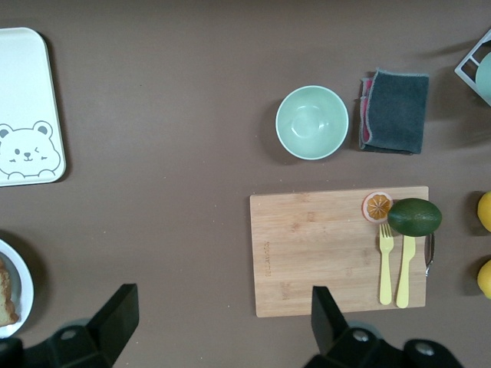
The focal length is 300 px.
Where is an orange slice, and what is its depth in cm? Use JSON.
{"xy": [377, 203], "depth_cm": 53.8}
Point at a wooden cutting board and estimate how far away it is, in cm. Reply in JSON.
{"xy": [314, 238], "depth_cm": 55.0}
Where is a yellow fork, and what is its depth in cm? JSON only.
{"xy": [386, 241], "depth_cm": 54.2}
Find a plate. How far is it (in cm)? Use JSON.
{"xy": [21, 280], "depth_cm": 54.2}
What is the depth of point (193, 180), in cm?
54.9
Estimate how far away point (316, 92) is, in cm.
49.1
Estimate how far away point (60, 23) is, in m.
0.514
